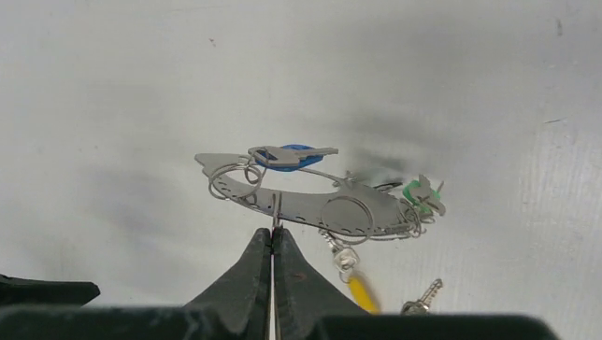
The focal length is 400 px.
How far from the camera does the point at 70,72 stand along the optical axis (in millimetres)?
560

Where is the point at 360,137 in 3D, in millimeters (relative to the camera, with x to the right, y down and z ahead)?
(55, -30, 388)

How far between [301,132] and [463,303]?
8.63 inches

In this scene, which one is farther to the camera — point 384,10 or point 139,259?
point 139,259

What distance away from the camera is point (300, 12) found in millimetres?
401

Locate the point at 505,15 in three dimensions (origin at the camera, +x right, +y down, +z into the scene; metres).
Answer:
(0.159, -0.120, 0.328)

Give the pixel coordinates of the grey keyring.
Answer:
(319, 207)

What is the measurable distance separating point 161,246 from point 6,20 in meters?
0.450

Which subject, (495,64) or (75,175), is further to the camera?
(75,175)

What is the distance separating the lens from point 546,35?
12.50 inches

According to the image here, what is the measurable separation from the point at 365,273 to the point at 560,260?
16.2cm

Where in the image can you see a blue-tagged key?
[291, 155]

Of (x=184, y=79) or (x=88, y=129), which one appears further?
(x=88, y=129)

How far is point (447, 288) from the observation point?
1.207 ft

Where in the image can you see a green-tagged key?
[422, 192]

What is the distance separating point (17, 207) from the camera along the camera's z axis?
0.654 m

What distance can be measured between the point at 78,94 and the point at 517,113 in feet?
1.776

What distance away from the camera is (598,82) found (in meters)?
0.307

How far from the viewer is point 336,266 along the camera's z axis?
0.412 metres

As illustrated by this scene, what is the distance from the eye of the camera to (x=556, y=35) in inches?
12.40
